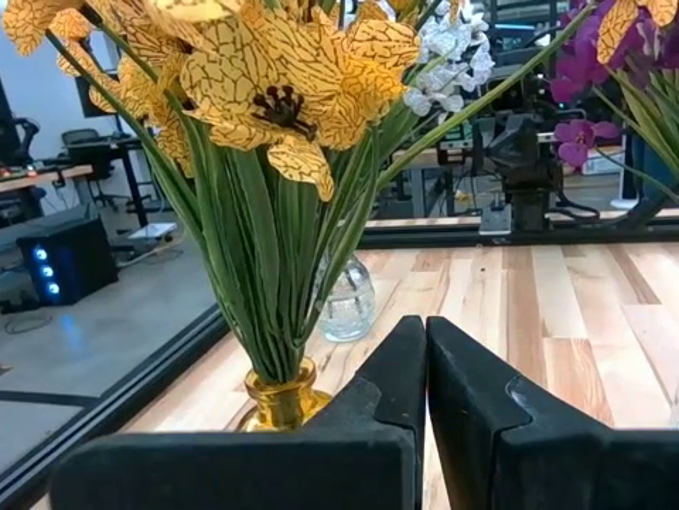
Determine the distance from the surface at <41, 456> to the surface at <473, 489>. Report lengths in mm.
Looks like 400 millimetres.
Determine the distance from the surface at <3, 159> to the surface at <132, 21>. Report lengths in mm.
Looks like 4000 millimetres.
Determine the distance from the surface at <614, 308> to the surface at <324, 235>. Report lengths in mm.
Looks like 441 millimetres.
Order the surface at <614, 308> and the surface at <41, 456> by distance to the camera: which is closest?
The surface at <41, 456>, by the look of it.
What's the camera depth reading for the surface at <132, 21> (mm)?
Roughly 128 millimetres from the viewpoint.
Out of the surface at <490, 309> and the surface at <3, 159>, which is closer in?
Closer: the surface at <490, 309>
